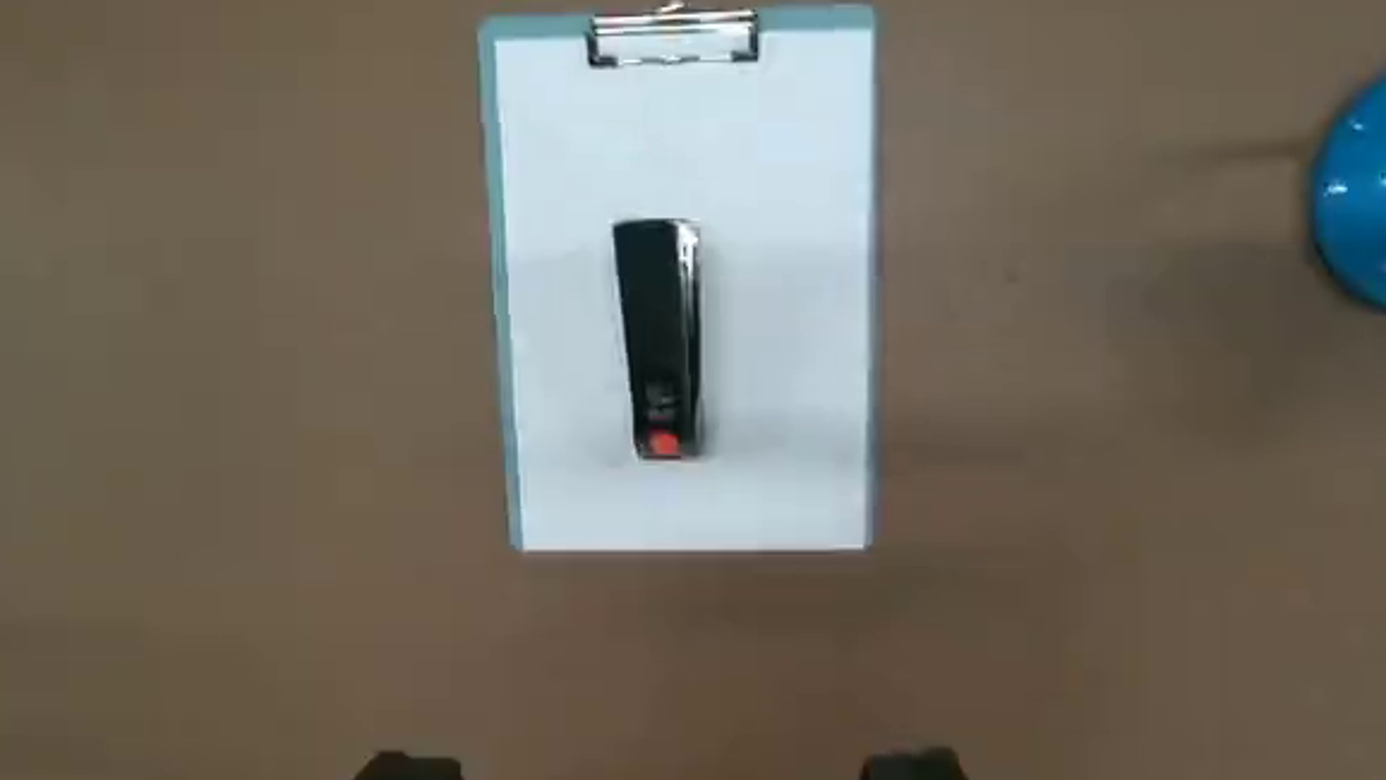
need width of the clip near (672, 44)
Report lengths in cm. Around 3.1 centimetres.
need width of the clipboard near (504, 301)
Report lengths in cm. Around 22.4 centimetres.
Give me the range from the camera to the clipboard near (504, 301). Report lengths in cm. Around 54.4 centimetres.
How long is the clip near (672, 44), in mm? Around 95 millimetres.
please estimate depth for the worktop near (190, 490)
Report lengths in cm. Around 57.7 centimetres.
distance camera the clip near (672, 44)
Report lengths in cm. Around 50.9 centimetres.
